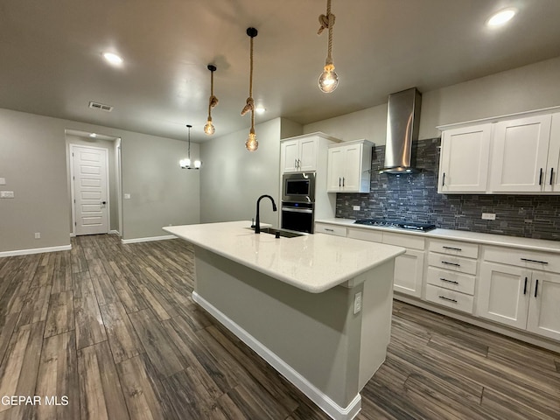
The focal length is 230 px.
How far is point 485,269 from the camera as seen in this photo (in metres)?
2.27

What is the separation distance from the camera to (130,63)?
2527 mm

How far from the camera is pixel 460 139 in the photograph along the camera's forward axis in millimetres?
2594

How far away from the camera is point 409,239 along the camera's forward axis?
2732 mm

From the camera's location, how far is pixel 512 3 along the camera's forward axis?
1631 millimetres

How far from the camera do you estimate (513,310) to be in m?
2.14

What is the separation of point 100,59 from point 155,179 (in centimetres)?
379

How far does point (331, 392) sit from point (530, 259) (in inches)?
84.2

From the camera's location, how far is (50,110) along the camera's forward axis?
13.5 feet

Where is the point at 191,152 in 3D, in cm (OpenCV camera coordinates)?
(-254, -164, 653)

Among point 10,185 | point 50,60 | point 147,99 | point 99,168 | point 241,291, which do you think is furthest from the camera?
point 99,168

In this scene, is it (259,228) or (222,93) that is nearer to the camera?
(259,228)

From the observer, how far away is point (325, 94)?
3.24 m

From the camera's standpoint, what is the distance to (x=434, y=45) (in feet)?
6.97

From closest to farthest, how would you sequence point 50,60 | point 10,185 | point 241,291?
point 241,291 → point 50,60 → point 10,185

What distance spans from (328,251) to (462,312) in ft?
6.59

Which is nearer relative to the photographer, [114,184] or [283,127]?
[283,127]

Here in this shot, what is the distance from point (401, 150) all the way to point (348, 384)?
2788 millimetres

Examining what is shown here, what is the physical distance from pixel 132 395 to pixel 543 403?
2707 mm

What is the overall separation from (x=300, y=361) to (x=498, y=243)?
2.14m

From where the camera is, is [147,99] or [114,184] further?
[114,184]

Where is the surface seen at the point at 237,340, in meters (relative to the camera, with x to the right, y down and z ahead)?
(-0.38, 1.18, 2.05)

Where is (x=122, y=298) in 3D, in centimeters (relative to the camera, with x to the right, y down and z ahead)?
(-193, 108, 279)
